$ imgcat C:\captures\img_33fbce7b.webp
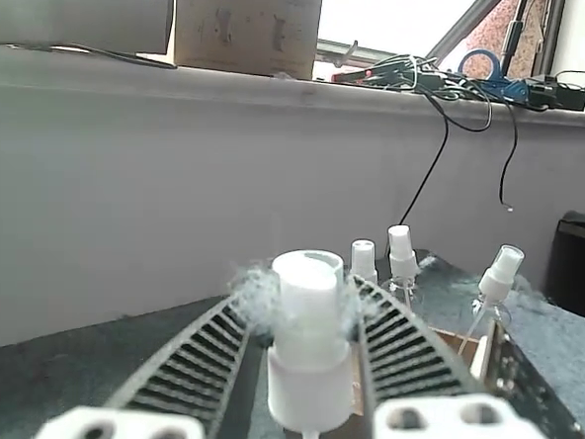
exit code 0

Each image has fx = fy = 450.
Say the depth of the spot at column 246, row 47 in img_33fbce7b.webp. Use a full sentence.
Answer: Looking through the camera, the spot at column 246, row 47 in img_33fbce7b.webp is about 50.8 cm away.
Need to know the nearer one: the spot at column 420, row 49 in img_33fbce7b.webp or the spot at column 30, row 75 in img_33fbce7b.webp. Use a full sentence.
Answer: Between the spot at column 420, row 49 in img_33fbce7b.webp and the spot at column 30, row 75 in img_33fbce7b.webp, the lens is nearest to the spot at column 30, row 75 in img_33fbce7b.webp.
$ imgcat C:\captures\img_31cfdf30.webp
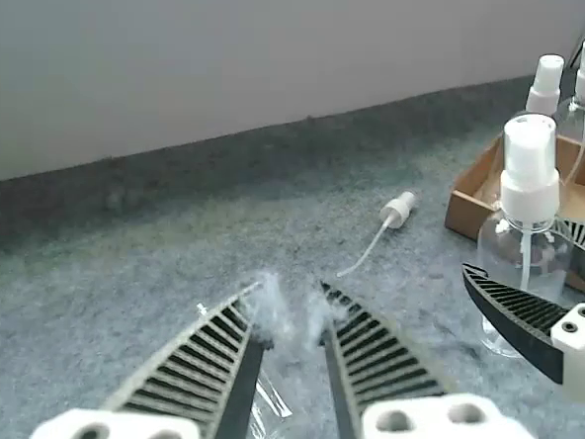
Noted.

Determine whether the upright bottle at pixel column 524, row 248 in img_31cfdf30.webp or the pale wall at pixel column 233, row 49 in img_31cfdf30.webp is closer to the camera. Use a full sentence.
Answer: Measured from the camera, the closer of the upright bottle at pixel column 524, row 248 in img_31cfdf30.webp and the pale wall at pixel column 233, row 49 in img_31cfdf30.webp is the upright bottle.
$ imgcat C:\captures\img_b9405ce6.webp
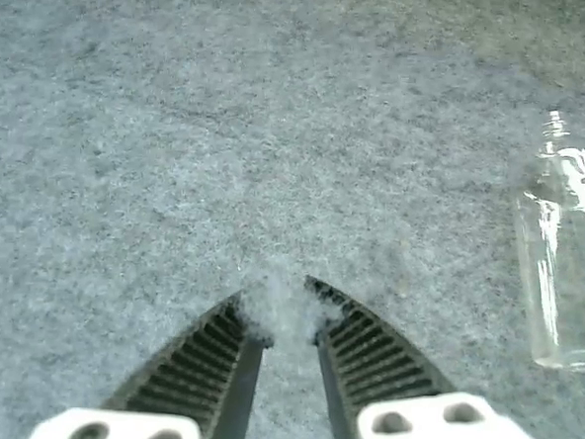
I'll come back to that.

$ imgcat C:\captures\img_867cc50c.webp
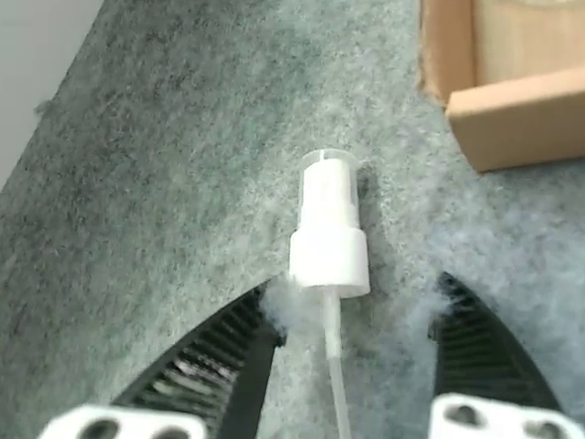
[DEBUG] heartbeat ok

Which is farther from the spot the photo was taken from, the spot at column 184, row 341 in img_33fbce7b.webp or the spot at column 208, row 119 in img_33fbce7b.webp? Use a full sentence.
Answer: Looking at the spot at column 184, row 341 in img_33fbce7b.webp and the spot at column 208, row 119 in img_33fbce7b.webp, the one further back is the spot at column 208, row 119 in img_33fbce7b.webp.
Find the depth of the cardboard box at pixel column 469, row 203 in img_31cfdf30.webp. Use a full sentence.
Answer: The cardboard box at pixel column 469, row 203 in img_31cfdf30.webp has a depth from the camera of 37.2 cm.
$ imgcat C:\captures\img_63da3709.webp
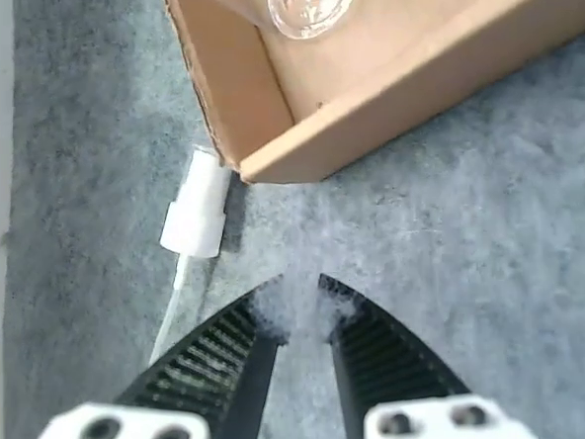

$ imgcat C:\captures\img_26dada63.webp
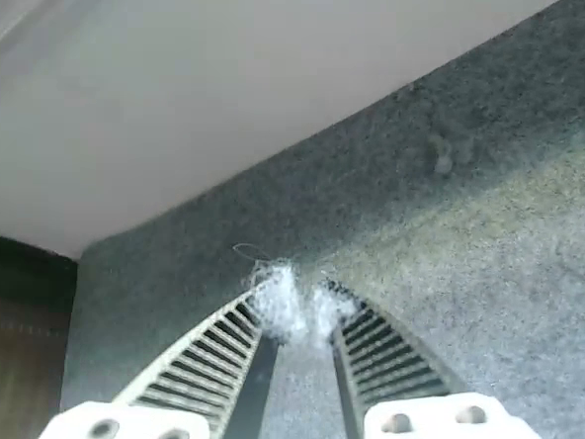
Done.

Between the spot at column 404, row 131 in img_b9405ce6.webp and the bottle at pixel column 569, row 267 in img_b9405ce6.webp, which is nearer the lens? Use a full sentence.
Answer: Of the two, the bottle at pixel column 569, row 267 in img_b9405ce6.webp and the spot at column 404, row 131 in img_b9405ce6.webp, the one nearest the camera is the bottle at pixel column 569, row 267 in img_b9405ce6.webp.
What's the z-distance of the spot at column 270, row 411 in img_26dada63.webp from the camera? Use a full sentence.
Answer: The photo places the spot at column 270, row 411 in img_26dada63.webp at a depth of 36.2 cm.
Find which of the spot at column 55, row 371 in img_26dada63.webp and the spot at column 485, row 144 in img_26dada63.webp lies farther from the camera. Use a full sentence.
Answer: Of the spot at column 55, row 371 in img_26dada63.webp and the spot at column 485, row 144 in img_26dada63.webp, the one sitting further away is the spot at column 55, row 371 in img_26dada63.webp.
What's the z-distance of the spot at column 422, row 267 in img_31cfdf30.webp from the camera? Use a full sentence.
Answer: The z-distance from the camera to the spot at column 422, row 267 in img_31cfdf30.webp is 36.1 cm.
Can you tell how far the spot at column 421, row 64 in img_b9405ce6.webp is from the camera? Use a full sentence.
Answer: The estimated depth of the spot at column 421, row 64 in img_b9405ce6.webp from the camera is 25.3 cm.
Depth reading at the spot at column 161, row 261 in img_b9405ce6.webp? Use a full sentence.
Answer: The spot at column 161, row 261 in img_b9405ce6.webp lies at roughly 20.7 cm from the camera.
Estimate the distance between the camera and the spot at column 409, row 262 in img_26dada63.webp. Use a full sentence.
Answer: Along the camera's viewing axis, the spot at column 409, row 262 in img_26dada63.webp is 34.3 cm out.
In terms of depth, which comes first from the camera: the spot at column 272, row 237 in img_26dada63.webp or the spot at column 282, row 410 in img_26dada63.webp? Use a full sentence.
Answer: Of the spot at column 272, row 237 in img_26dada63.webp and the spot at column 282, row 410 in img_26dada63.webp, nearest the camera position is the spot at column 282, row 410 in img_26dada63.webp.
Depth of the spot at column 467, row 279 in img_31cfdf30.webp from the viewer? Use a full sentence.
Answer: The spot at column 467, row 279 in img_31cfdf30.webp lies at roughly 21.6 cm from the camera.
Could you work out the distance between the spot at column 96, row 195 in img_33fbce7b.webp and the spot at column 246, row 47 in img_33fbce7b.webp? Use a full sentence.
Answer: The Euclidean distance from the spot at column 96, row 195 in img_33fbce7b.webp to the spot at column 246, row 47 in img_33fbce7b.webp measures 23.1 cm.
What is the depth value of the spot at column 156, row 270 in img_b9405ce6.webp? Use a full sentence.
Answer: The spot at column 156, row 270 in img_b9405ce6.webp is at a depth of 20.5 cm.
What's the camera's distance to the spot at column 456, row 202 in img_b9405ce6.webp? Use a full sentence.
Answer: The z-distance from the camera to the spot at column 456, row 202 in img_b9405ce6.webp is 21.3 cm.
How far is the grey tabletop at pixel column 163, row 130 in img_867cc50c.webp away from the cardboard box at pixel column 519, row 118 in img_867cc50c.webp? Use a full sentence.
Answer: Measured point to point, the grey tabletop at pixel column 163, row 130 in img_867cc50c.webp and the cardboard box at pixel column 519, row 118 in img_867cc50c.webp are 13.1 cm apart.
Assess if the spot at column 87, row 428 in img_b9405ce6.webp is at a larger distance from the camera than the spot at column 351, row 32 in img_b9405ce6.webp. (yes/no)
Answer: No
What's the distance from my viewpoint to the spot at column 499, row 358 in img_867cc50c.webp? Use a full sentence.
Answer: From where the picture was taken, the spot at column 499, row 358 in img_867cc50c.webp is about 8.1 cm away.
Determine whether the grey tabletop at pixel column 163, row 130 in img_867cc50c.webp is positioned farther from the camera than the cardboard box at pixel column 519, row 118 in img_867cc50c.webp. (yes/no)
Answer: Yes
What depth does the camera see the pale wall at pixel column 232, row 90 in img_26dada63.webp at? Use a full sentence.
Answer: The photo places the pale wall at pixel column 232, row 90 in img_26dada63.webp at a depth of 38.1 cm.
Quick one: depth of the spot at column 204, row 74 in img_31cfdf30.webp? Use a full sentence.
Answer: From where the picture was taken, the spot at column 204, row 74 in img_31cfdf30.webp is about 49.0 cm away.
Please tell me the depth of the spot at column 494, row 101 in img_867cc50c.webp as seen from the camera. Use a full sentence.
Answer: From the lens, the spot at column 494, row 101 in img_867cc50c.webp is about 8.1 cm away.
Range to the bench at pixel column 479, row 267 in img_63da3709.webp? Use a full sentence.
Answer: The bench at pixel column 479, row 267 in img_63da3709.webp is at a depth of 12.6 cm.
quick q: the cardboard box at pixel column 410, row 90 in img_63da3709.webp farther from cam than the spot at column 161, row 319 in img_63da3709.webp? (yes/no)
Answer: No
